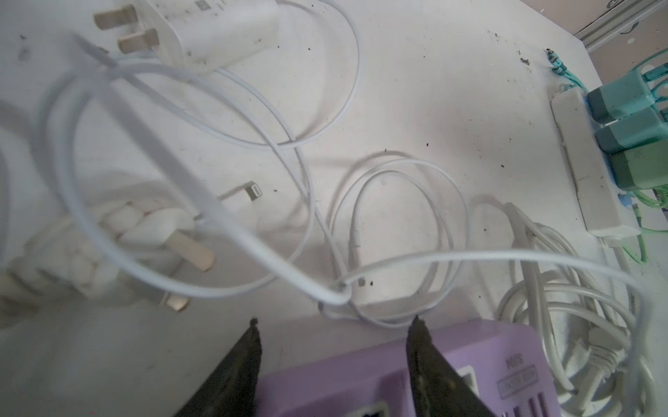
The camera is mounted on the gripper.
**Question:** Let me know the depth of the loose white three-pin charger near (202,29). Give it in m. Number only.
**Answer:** 0.101

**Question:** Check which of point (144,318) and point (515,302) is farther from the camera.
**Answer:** point (515,302)

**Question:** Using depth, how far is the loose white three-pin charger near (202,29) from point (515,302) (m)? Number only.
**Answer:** 0.255

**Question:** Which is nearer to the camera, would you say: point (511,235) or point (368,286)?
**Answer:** point (368,286)

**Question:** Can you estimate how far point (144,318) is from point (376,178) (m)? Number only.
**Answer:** 0.133

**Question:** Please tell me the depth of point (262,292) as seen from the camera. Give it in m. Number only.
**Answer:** 0.108

